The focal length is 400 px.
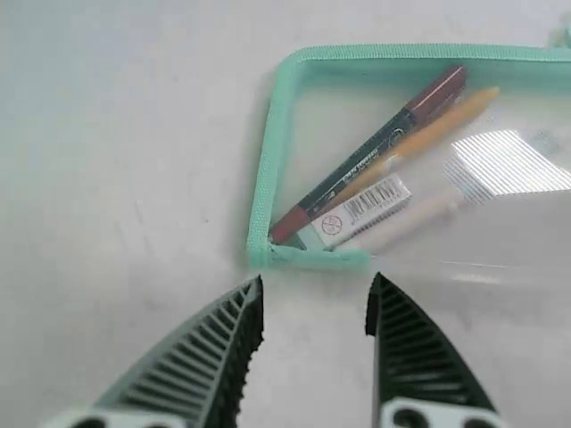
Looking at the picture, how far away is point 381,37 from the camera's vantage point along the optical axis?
0.247 m

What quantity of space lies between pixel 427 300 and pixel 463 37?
0.155 meters

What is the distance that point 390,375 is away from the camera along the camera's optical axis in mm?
90

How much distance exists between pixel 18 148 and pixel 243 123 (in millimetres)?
151

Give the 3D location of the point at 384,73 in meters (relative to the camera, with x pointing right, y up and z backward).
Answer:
(0.059, 0.082, -0.241)

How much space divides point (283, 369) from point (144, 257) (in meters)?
0.102

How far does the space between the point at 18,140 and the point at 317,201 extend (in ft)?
0.666

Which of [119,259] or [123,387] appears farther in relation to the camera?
[119,259]

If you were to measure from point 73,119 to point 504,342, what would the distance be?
0.281 m

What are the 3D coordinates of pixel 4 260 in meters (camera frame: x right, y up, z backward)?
(-0.170, -0.031, -0.244)

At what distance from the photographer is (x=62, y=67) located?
0.912ft

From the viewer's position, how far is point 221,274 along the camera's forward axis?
0.227 meters

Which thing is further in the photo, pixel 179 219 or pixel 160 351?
pixel 179 219

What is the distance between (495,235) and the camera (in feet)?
0.674

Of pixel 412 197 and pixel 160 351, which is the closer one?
pixel 160 351

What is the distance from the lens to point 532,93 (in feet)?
0.744

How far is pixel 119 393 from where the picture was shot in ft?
0.281

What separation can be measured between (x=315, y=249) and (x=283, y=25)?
146 mm

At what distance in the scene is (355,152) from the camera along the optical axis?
0.746 ft

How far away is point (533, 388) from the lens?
184 mm

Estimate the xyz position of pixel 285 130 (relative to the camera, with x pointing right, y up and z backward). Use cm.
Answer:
(0.0, 4.7, -23.9)
